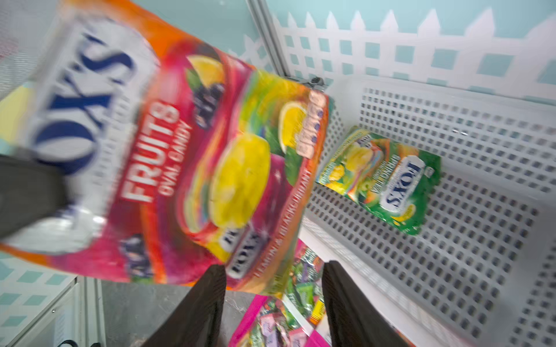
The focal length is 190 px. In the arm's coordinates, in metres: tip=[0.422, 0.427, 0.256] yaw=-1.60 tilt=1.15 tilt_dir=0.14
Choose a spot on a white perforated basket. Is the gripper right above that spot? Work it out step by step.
White perforated basket: pixel (473, 270)
Spot straight below the gripper: (336, 311)
Gap right in the picture ≈ 0.175 m
Gap up in the picture ≈ 0.036 m
Picture right, in the arm's axes = (cos(yaw), sin(yaw)) = (cos(-1.60), sin(-1.60)) = (-0.029, -1.000)
Picture up, in the arm's axes = (-sin(yaw), cos(yaw)) = (1.000, -0.029)
Move = gap right × picture right + gap up × picture up = 0.175 × (-0.029, -1.000) + 0.036 × (1.000, -0.029) = (0.031, -0.176) m
Goal = tip + move = (0.422, 0.427) + (0.031, -0.176) = (0.453, 0.251) m
Distance to move = √(0.031² + (-0.176)²) = 0.179 m
Lined up (within 0.02 m)? 0.179 ≥ 0.02, so no
